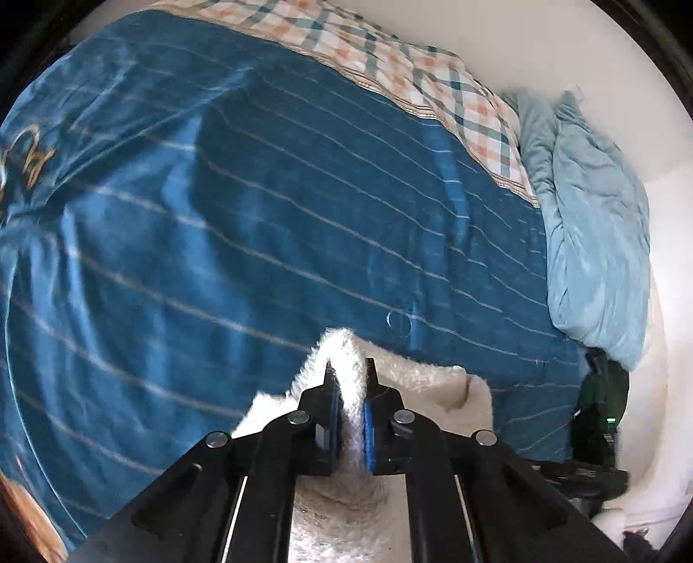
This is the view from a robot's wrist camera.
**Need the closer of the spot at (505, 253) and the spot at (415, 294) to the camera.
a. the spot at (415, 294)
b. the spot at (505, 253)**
a.

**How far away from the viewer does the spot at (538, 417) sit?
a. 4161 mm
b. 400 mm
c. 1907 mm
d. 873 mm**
b.

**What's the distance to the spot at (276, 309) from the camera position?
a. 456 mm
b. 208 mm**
b.

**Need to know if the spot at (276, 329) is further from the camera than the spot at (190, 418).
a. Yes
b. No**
a.

